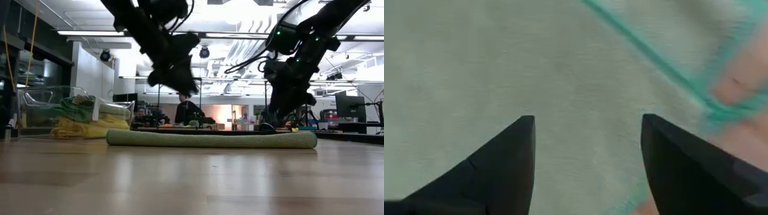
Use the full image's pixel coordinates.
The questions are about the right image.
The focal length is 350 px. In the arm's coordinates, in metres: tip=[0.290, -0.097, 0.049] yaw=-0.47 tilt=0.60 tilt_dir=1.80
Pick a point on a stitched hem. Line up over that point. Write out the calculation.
Stitched hem: at (635, 40)
Going straight down, the gripper lands at: (633, 121)
Gap right in the picture: about 0.002 m
Gap up in the picture: about 0.038 m
Picture right, in the arm's axes = (cos(yaw), sin(yaw)) = (cos(-0.47), sin(-0.47)) = (0.892, -0.453)
Picture up, in the arm's axes = (-sin(yaw), cos(yaw)) = (0.453, 0.892)
Move = gap right * picture right + gap up * picture up = 0.002 * (0.892, -0.453) + 0.038 * (0.453, 0.892) = (0.019, 0.033) m
Goal = tip + move = (0.290, -0.097) + (0.019, 0.033) = (0.309, -0.064) m
Length of the move = sqrt(0.019^2 + 0.033^2) = 0.038 m
Already lined up (within 0.02 m)? 0.038 >= 0.02, so no
